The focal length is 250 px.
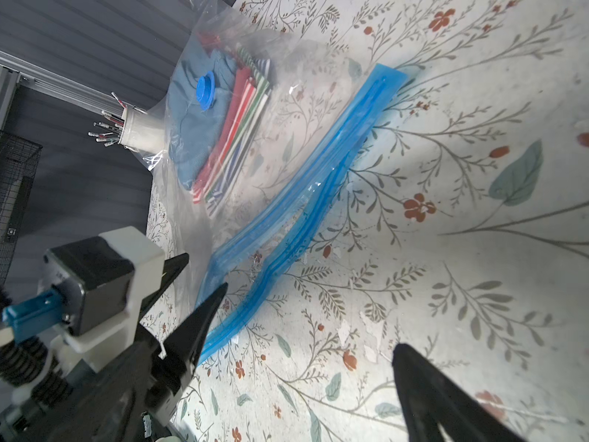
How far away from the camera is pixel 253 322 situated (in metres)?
0.28

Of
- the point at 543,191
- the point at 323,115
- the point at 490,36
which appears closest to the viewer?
the point at 543,191

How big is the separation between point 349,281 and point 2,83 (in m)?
0.95

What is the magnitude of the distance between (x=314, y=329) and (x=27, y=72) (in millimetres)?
937

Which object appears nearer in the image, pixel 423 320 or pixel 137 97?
pixel 423 320

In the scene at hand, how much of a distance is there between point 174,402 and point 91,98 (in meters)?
0.87

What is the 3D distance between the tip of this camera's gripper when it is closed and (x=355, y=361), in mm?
116

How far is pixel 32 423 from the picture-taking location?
130 millimetres

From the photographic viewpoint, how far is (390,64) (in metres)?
0.20

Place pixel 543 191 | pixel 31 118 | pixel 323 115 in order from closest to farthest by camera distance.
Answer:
pixel 543 191 → pixel 323 115 → pixel 31 118

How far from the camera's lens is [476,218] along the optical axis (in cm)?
14.9

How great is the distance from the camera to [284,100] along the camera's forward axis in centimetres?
29.5

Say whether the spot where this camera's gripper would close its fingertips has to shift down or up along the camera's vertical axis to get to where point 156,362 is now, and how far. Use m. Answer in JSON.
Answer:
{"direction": "down", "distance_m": 0.045}

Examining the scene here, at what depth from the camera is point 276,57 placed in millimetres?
318

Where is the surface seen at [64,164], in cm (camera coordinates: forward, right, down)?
(63.3, -64.3, -14.7)

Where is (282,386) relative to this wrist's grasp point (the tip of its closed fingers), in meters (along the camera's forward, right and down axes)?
(0.139, -0.004, 0.096)

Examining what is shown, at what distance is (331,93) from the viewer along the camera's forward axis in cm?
24.2

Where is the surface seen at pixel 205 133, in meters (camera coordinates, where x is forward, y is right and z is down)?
(0.347, -0.131, -0.119)

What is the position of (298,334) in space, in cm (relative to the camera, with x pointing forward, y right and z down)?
(23.0, 0.2, 9.7)

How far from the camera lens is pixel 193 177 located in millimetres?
352

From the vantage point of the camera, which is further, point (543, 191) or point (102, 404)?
point (543, 191)

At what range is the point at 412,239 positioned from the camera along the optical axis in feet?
0.56

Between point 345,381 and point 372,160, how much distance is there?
0.519 feet

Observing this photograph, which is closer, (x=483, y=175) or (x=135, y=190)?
(x=483, y=175)

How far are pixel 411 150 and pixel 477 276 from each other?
84mm

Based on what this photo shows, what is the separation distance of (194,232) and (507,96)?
16.70 inches

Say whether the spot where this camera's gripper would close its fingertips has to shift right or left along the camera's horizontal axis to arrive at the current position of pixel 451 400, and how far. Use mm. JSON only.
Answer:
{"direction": "right", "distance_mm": 51}
